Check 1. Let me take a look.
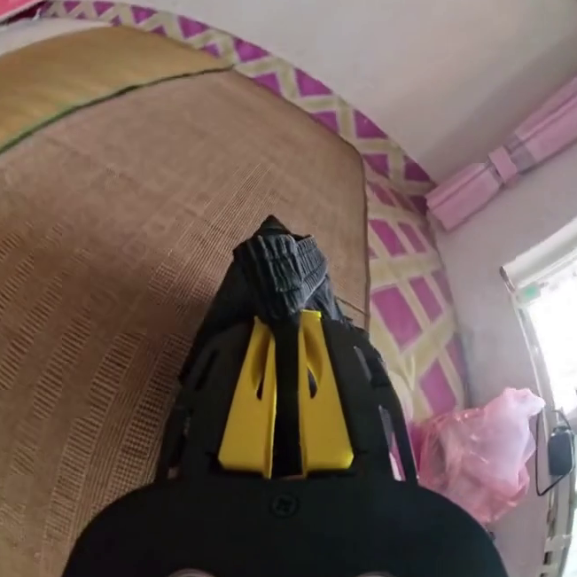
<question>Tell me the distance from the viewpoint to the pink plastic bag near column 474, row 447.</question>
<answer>0.486 m</answer>
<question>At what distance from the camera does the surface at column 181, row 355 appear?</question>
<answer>0.385 m</answer>
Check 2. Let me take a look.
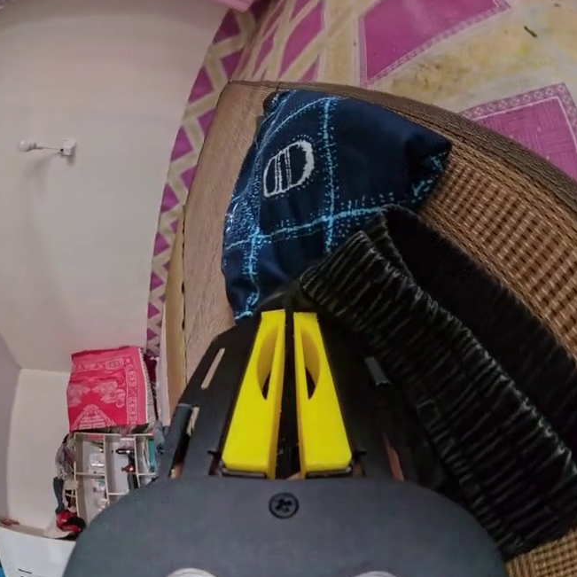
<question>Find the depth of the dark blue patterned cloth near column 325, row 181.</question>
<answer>0.197 m</answer>
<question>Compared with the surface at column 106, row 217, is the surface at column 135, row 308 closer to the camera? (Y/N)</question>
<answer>N</answer>
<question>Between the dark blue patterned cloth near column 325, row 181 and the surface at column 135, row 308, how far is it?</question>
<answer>3.078 m</answer>
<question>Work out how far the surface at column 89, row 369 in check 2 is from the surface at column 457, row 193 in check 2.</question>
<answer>4.037 m</answer>
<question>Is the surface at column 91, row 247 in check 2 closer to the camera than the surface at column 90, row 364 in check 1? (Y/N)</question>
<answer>N</answer>
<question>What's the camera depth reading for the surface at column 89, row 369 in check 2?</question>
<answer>2.726 m</answer>
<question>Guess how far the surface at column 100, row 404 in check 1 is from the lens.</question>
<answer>0.279 m</answer>
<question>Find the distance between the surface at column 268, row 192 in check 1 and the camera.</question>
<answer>0.751 m</answer>
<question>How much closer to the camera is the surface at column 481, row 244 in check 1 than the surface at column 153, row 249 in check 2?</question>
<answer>0.993 m</answer>
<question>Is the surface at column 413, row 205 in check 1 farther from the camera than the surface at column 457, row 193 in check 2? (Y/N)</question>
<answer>Y</answer>
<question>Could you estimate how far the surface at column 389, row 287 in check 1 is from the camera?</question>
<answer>0.875 m</answer>
